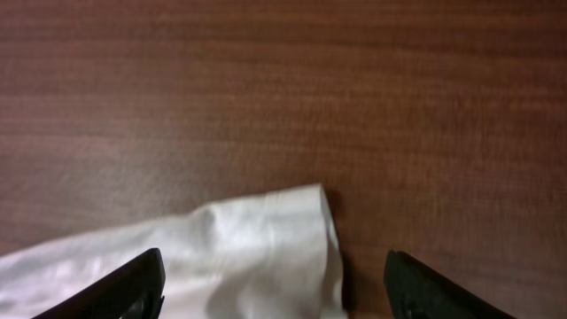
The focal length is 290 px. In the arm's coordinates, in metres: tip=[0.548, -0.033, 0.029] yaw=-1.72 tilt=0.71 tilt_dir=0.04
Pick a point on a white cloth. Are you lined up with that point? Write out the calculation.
White cloth: at (249, 249)
Spot straight below the gripper: (292, 257)
Error right in the picture ≈ -0.021 m
Error up in the picture ≈ 0.003 m
Picture right, in the arm's axes = (cos(yaw), sin(yaw)) = (cos(-1.72), sin(-1.72)) = (-0.149, -0.989)
Picture up, in the arm's axes = (-sin(yaw), cos(yaw)) = (0.989, -0.149)
Move = error right × picture right + error up × picture up = -0.021 × (-0.149, -0.989) + 0.003 × (0.989, -0.149) = (0.006, 0.020) m
Goal = tip + move = (0.548, -0.033) + (0.006, 0.020) = (0.554, -0.013) m
Length of the move = √(0.006² + 0.020²) = 0.021 m
Lined up (within 0.02 m)? 0.021 ≥ 0.02, so no
